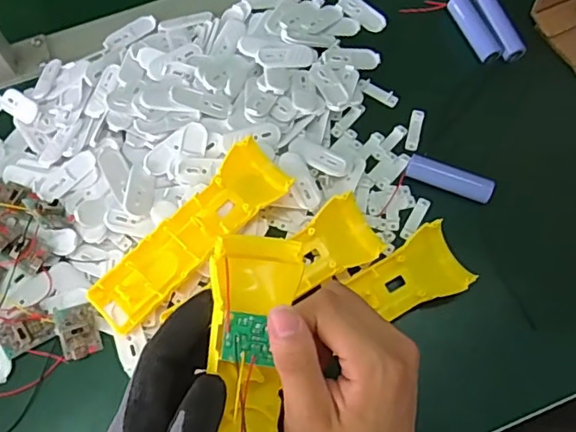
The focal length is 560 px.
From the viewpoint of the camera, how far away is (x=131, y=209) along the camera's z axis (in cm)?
40.5

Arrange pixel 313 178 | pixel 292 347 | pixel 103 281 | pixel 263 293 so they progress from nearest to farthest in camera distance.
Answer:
1. pixel 292 347
2. pixel 263 293
3. pixel 103 281
4. pixel 313 178

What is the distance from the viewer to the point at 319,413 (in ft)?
0.863

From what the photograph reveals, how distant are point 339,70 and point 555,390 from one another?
0.288 m

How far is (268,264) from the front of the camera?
295mm

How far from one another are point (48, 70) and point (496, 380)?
16.82 inches

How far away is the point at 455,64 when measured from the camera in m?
0.468

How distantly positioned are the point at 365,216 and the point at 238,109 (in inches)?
5.04

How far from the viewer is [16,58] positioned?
1.548 ft

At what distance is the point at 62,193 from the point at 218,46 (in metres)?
0.172

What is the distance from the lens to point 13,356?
15.10 inches

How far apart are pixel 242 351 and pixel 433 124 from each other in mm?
266

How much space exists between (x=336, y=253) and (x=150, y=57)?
21.8 cm

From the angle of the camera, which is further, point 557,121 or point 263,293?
point 557,121

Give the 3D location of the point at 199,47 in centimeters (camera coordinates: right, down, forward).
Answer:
(-7.3, -13.8, 45.6)

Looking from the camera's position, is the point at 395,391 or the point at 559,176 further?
the point at 559,176

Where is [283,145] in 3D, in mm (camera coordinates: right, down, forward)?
(-3, -55, 432)

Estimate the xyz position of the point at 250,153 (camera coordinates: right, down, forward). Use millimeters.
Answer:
(-28, -46, 406)

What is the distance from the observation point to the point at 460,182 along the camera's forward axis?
0.422 metres

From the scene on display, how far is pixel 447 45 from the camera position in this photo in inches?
18.61

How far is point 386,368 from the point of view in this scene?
10.34 inches

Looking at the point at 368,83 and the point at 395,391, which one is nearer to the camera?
the point at 395,391

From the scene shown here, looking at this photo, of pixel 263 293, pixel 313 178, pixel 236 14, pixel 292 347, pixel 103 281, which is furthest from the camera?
pixel 236 14
